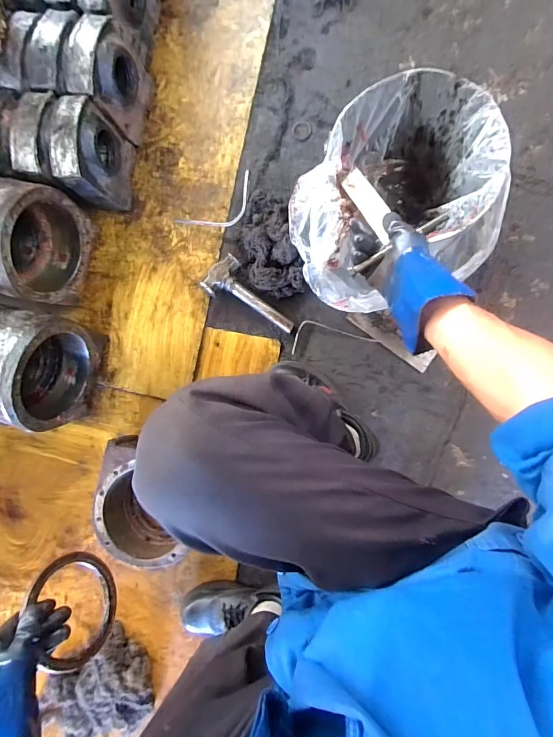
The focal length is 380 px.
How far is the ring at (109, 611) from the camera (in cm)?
59.3
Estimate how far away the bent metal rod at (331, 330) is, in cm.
83.2
